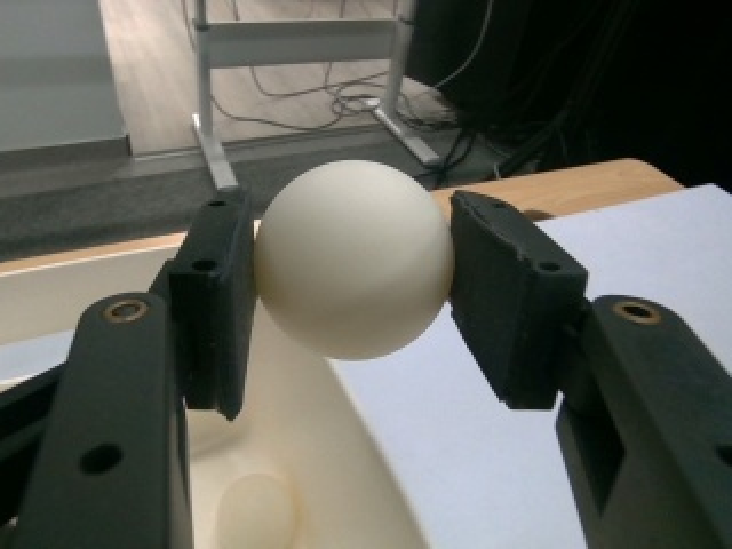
Operator: Do you think the spot at (360, 337) or the spot at (296, 470) is closer to the camera?
Robot: The spot at (360, 337).
Operator: how far is the cream-white ball at pixel (355, 257) from the spot at (165, 357) in real life
Robot: 1.7 inches.
Operator: From this vantage point, how far off is the spot at (344, 280)?
Robot: 3.8 inches.
Operator: What's the depth of the cream-white ball at pixel (355, 257) in this frame?
Robot: 3.9 inches.
